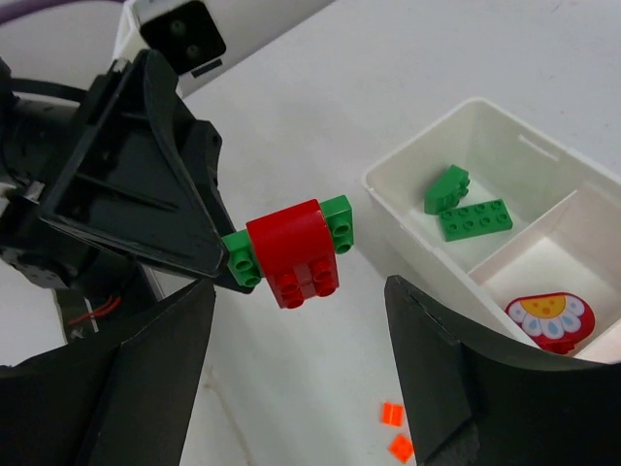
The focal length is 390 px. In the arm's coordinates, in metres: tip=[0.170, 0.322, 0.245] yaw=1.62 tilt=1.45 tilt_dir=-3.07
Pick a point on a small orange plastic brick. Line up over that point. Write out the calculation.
Small orange plastic brick: pixel (402, 447)
Where the gripper would land: (366, 395)
Offset right in the picture ≈ 0.026 m
Offset up in the picture ≈ -0.041 m
Picture right, in the arm's axes = (cos(yaw), sin(yaw)) = (cos(1.62), sin(1.62)) = (-0.049, 0.999)
Picture up, in the arm's axes = (-sin(yaw), cos(yaw)) = (-0.999, -0.049)
Move = offset right × picture right + offset up × picture up = 0.026 × (-0.049, 0.999) + (-0.041) × (-0.999, -0.049) = (0.040, 0.028) m
Target = tip + move = (0.170, 0.322) + (0.040, 0.028) = (0.210, 0.350) m
Distance to move = √(0.040² + 0.028²) = 0.049 m
Already lined up (within 0.02 m)? 0.049 ≥ 0.02, so no
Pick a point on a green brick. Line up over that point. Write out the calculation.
Green brick: pixel (337, 209)
Where the gripper would land: (366, 395)
Offset right in the picture ≈ 0.016 m, after correcting for the viewing angle (in raw pixels, the point is left of the landing spot)
Offset up in the picture ≈ 0.039 m
Picture right, in the arm's axes = (cos(yaw), sin(yaw)) = (cos(1.62), sin(1.62)) = (-0.049, 0.999)
Picture up, in the arm's axes = (-sin(yaw), cos(yaw)) = (-0.999, -0.049)
Move = offset right × picture right + offset up × picture up = 0.016 × (-0.049, 0.999) + 0.039 × (-0.999, -0.049) = (-0.040, 0.014) m
Target = tip + move = (0.170, 0.322) + (-0.040, 0.014) = (0.130, 0.336) m
Distance to move = √((-0.040)² + 0.014²) = 0.042 m
Already lined up (within 0.02 m)? 0.042 ≥ 0.02, so no
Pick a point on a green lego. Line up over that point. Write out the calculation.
Green lego: pixel (486, 217)
Where the gripper would land: (366, 395)
Offset right in the picture ≈ 0.132 m
Offset up in the picture ≈ 0.149 m
Picture right, in the arm's axes = (cos(yaw), sin(yaw)) = (cos(1.62), sin(1.62)) = (-0.049, 0.999)
Picture up, in the arm's axes = (-sin(yaw), cos(yaw)) = (-0.999, -0.049)
Move = offset right × picture right + offset up × picture up = 0.132 × (-0.049, 0.999) + 0.149 × (-0.999, -0.049) = (-0.155, 0.125) m
Target = tip + move = (0.170, 0.322) + (-0.155, 0.125) = (0.015, 0.447) m
Distance to move = √((-0.155)² + 0.125²) = 0.199 m
Already lined up (within 0.02 m)? 0.199 ≥ 0.02, so no
